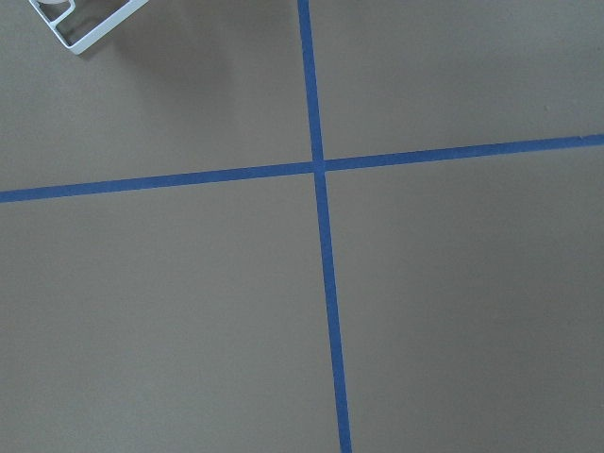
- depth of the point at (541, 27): 38cm.
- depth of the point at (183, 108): 39cm.
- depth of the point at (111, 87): 39cm.
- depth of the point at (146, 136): 39cm.
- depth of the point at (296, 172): 39cm.
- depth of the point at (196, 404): 39cm.
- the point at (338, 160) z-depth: 39cm.
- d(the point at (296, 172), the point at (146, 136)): 14cm.
